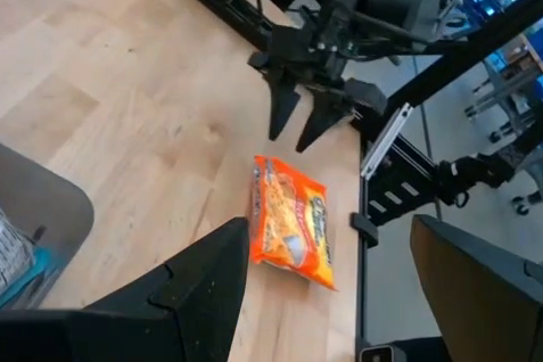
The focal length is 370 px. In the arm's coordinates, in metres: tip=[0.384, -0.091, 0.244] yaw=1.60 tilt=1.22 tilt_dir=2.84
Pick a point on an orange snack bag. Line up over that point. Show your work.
Orange snack bag: pixel (293, 222)
Where the gripper would land: below the picture
Error right in the picture: about 0.156 m
Error up in the picture: about 0.167 m
Picture right, in the arm's axes = (cos(yaw), sin(yaw)) = (cos(1.60), sin(1.60)) = (-0.029, 1.000)
Picture up, in the arm's axes = (-sin(yaw), cos(yaw)) = (-1.000, -0.029)
Move = error right * picture right + error up * picture up = 0.156 * (-0.029, 1.000) + 0.167 * (-1.000, -0.029) = (-0.172, 0.151) m
Goal = tip + move = (0.384, -0.091) + (-0.172, 0.151) = (0.212, 0.060) m
Length of the move = sqrt((-0.172)^2 + 0.151^2) = 0.229 m
Lined up already (within 0.02 m)? 0.229 >= 0.02, so no
